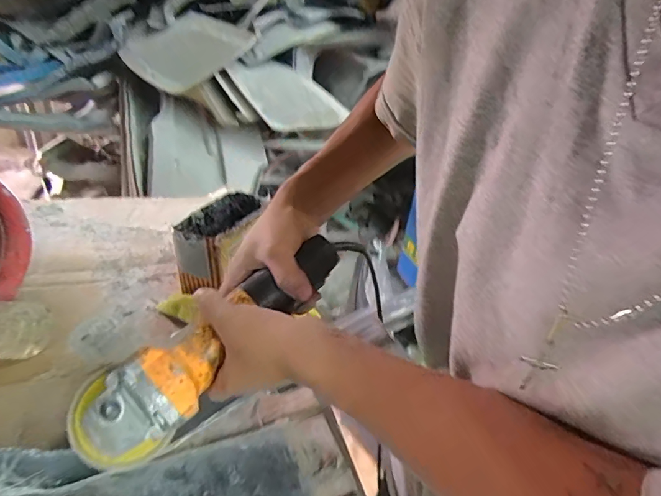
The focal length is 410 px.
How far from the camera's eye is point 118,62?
1508 millimetres

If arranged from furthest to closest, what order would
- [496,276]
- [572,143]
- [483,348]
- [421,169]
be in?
[421,169], [483,348], [496,276], [572,143]

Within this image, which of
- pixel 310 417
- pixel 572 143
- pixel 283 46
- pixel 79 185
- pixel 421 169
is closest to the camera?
pixel 572 143

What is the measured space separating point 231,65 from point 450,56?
1271 mm

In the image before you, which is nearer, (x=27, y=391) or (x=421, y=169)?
(x=421, y=169)

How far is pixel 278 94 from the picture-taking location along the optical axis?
1.55m

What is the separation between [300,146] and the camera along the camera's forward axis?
2.03 m

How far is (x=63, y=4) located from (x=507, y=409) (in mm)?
1830

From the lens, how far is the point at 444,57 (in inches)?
10.70

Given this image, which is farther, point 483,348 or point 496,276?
point 483,348

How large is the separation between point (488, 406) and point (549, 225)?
0.428 ft

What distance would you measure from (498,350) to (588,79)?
0.15m

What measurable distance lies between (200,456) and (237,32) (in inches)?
54.21

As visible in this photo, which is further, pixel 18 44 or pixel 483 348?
pixel 18 44

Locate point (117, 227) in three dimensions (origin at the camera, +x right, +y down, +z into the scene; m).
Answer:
(-0.450, -0.043, 0.856)

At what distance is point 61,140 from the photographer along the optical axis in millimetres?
1927

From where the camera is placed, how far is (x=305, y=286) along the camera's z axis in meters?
0.39

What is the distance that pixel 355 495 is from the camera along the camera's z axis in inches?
17.64

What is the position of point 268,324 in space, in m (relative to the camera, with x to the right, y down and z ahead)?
(-0.050, 0.061, 0.326)

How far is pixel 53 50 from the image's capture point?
1.54m

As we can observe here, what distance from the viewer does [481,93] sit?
0.24 meters

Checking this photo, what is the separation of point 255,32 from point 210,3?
0.666 ft

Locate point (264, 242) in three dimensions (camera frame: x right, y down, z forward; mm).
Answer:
(-65, -5, 401)
